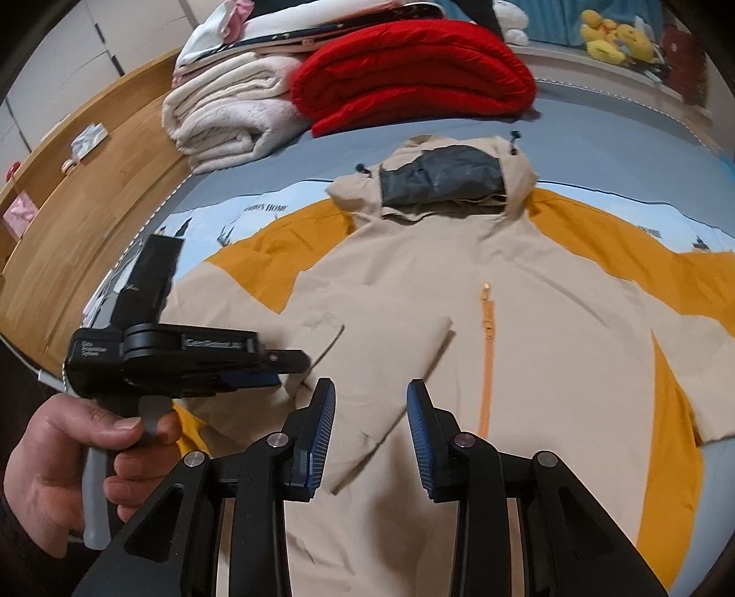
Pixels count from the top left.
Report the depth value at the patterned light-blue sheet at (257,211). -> About 48 cm
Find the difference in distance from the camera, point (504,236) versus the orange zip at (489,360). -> About 6 cm
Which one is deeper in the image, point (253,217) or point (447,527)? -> Point (253,217)
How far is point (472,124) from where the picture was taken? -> About 47 cm
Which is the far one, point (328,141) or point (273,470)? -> Point (328,141)
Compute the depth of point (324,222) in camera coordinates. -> About 37 cm
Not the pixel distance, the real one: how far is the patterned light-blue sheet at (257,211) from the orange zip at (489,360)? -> About 46 cm
